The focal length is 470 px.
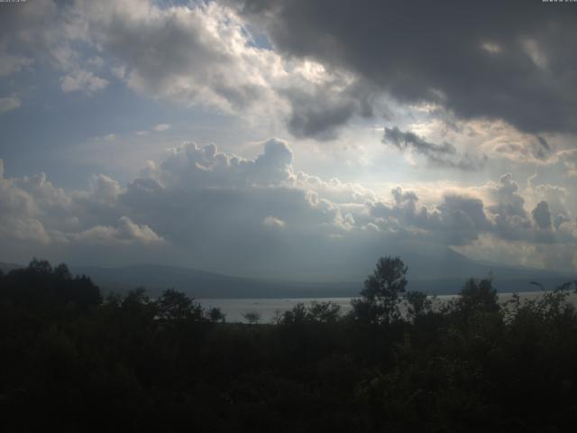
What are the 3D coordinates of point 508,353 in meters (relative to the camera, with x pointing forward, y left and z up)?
(13.87, -6.44, -3.99)

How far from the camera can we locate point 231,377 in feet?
120

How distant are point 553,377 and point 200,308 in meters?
35.8

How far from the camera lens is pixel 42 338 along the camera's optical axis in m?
25.3

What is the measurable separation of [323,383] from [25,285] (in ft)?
203

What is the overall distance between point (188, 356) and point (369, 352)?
15.0 m

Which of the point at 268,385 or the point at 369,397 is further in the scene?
the point at 268,385

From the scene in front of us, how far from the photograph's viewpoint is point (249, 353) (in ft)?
137

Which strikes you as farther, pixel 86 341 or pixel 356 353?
pixel 356 353

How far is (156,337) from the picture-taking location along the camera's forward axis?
34.4 meters

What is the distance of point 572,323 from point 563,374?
3947 millimetres

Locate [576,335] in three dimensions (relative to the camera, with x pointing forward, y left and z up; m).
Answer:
(15.41, -9.35, -3.85)

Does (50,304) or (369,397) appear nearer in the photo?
(369,397)

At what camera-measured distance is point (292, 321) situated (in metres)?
45.7

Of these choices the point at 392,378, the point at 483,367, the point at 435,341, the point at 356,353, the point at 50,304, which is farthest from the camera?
the point at 50,304

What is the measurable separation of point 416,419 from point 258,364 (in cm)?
2815

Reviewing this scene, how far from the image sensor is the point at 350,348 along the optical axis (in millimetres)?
41625

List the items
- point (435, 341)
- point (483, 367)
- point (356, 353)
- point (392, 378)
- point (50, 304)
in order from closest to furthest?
point (483, 367), point (392, 378), point (435, 341), point (356, 353), point (50, 304)

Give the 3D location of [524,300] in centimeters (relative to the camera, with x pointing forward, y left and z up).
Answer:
(1758, -873, -312)

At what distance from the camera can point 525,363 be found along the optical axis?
1369 cm

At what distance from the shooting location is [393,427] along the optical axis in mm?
15648

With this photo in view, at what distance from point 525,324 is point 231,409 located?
15640 millimetres

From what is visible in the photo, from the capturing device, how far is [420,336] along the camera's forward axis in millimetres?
35688
